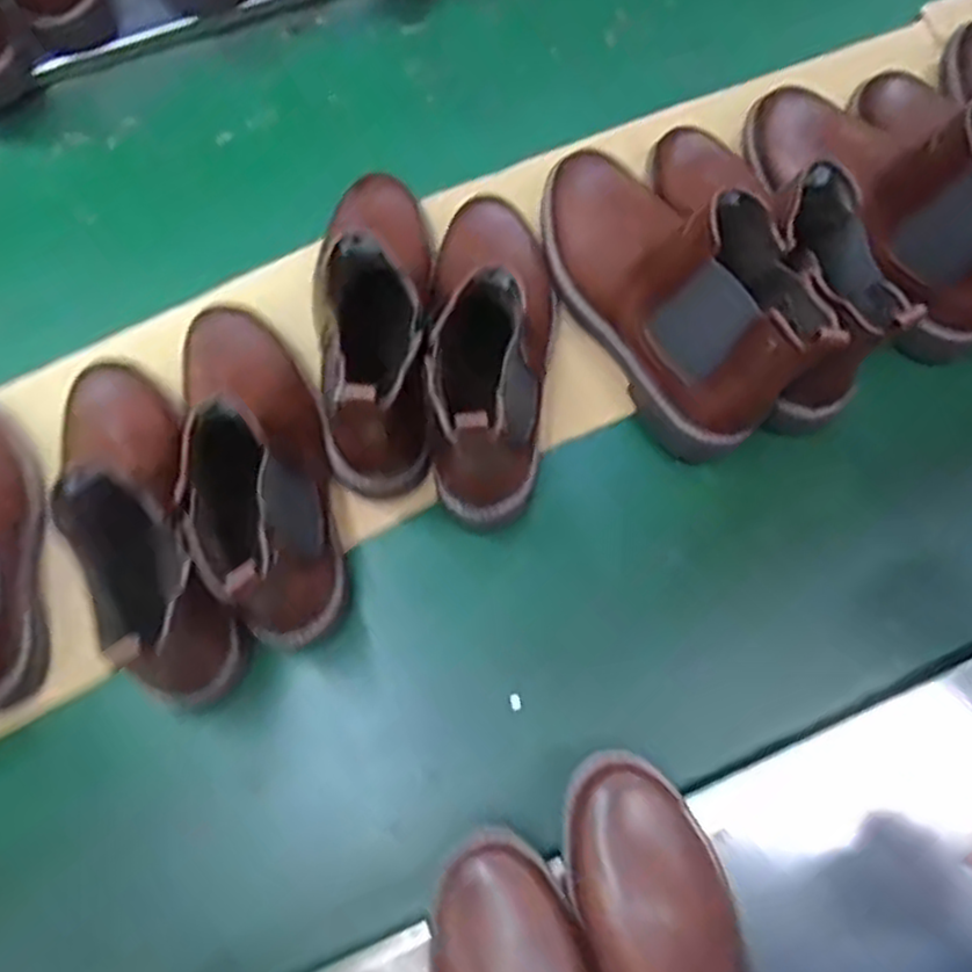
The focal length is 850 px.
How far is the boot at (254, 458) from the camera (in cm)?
57.6
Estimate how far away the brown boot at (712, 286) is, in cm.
61.2
